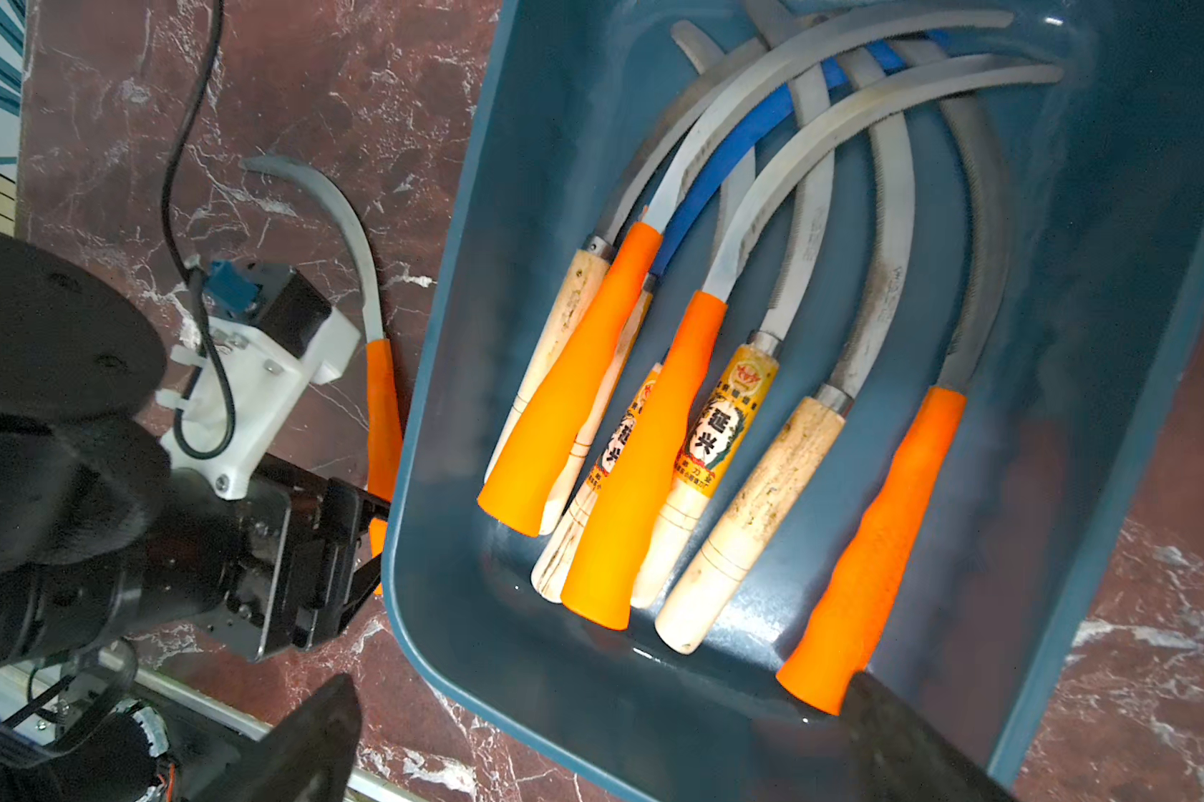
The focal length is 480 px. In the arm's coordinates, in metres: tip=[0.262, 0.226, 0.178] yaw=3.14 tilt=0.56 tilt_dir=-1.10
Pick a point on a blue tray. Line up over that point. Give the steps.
Blue tray: pixel (1112, 259)
Spot straight below the gripper: (680, 545)
Offset right in the picture ≈ 0.154 m
Offset up in the picture ≈ 0.107 m
Picture right, in the arm's axes = (cos(yaw), sin(yaw)) = (cos(3.14), sin(3.14)) = (-1.000, 0.002)
Picture up, in the arm's axes = (-sin(yaw), cos(yaw)) = (-0.002, -1.000)
Move = offset right · picture right + offset up · picture up = 0.154 · (-1.000, 0.002) + 0.107 · (-0.002, -1.000) = (-0.154, -0.107) m
Target = tip + move = (0.262, 0.226) + (-0.154, -0.107) = (0.108, 0.119) m
Distance to move = √((-0.154)² + (-0.107)²) = 0.188 m
Already lined up (within 0.02 m)? 0.188 ≥ 0.02, so no
